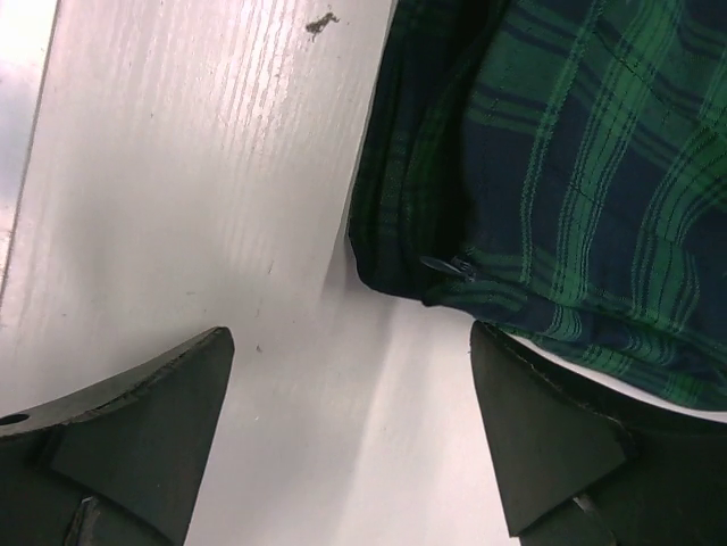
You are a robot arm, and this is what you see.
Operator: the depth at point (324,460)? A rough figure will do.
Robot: around 7in
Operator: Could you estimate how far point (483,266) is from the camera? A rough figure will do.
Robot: around 6in
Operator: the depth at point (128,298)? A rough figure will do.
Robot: around 6in
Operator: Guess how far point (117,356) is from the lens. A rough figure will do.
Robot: around 6in
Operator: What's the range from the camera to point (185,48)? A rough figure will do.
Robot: around 5in
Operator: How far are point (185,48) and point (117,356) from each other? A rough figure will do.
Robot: around 4in
